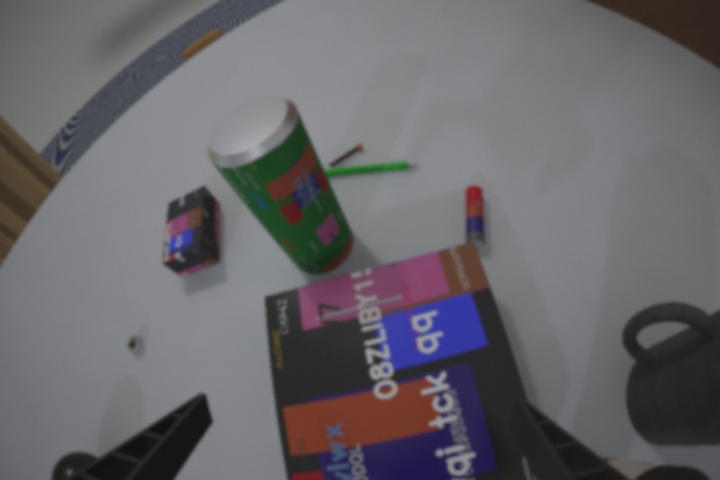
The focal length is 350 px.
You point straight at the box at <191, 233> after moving 15.8 centimeters to the left and 4.9 centimeters up.
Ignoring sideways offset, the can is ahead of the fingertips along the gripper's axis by 7.6 centimeters.
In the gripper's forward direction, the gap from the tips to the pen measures 21.1 centimeters.
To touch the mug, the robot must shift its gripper 16.2 centimeters to the right, 0.3 centimeters up and 0.3 centimeters back.
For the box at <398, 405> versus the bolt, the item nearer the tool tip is the box.
